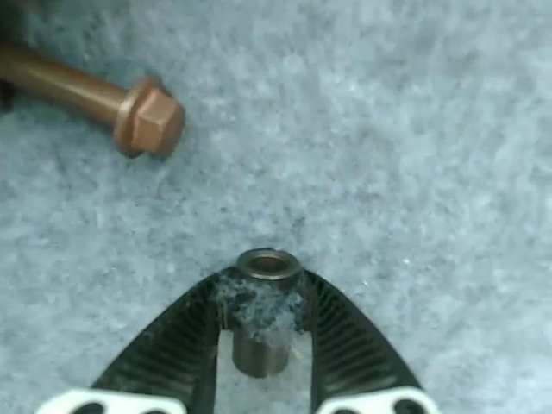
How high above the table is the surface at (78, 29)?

about 0.0 centimeters

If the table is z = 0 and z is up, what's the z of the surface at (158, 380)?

about 4.2 centimeters

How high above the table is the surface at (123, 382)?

about 4.4 centimeters

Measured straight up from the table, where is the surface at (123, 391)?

about 4.6 centimeters

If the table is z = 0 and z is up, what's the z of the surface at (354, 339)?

about 2.7 centimeters

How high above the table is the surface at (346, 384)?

about 4.0 centimeters

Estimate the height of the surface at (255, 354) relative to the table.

about 1.8 centimeters

